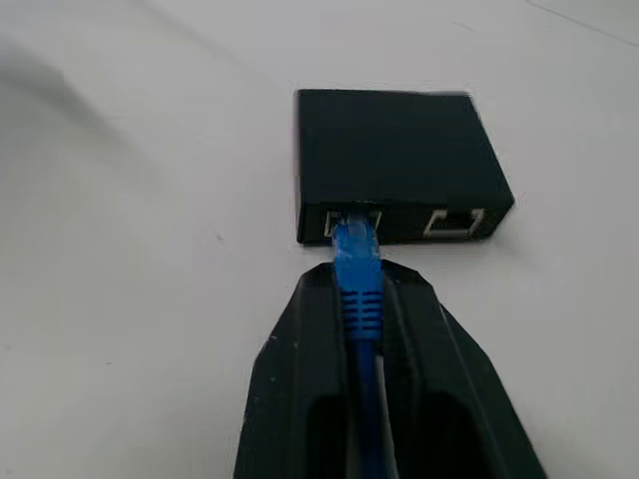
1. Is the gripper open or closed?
Closed around a blue connector.
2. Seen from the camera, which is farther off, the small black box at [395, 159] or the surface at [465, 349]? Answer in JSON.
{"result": "small black box at [395, 159]"}
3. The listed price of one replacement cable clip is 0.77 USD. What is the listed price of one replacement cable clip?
The listed price of one replacement cable clip is 0.77 USD.
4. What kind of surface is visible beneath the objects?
The objects are on a plain, whitish surface with a few faint marks.
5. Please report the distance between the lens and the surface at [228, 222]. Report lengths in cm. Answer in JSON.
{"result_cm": 11.8}
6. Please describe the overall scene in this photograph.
A dark gripper holds a blue cable by its connector, which is at the left port of a black box. A second port on the right side of the box's front face is empty. The box rests on a plain, pale surface.
